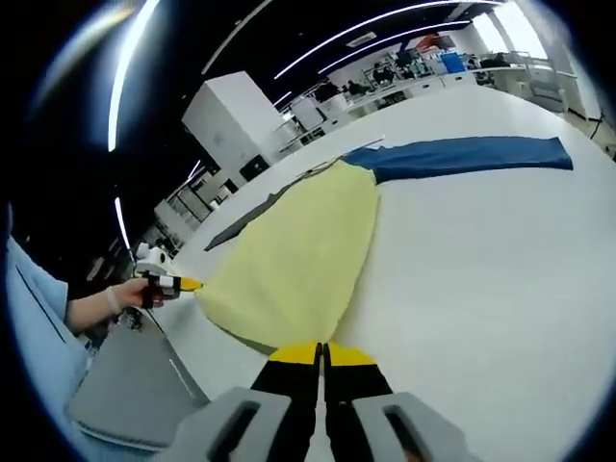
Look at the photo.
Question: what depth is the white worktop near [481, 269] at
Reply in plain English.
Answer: The estimated depth of the white worktop near [481, 269] from the camera is 0.11 meters.

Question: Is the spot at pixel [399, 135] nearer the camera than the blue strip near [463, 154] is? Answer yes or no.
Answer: no

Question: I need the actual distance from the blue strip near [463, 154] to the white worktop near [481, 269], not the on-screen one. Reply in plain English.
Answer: A string stretched from the blue strip near [463, 154] to the white worktop near [481, 269] would measure 0.19 meters.

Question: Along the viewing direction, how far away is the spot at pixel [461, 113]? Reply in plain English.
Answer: From where the picture was taken, the spot at pixel [461, 113] is about 0.30 meters away.

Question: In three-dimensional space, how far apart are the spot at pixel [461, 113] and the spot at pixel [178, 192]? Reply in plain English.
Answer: Taking depth into account, the spot at pixel [461, 113] and the spot at pixel [178, 192] are 6.10 meters apart.

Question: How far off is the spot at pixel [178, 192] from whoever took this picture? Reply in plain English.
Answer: The spot at pixel [178, 192] is at a depth of 4.55 meters.

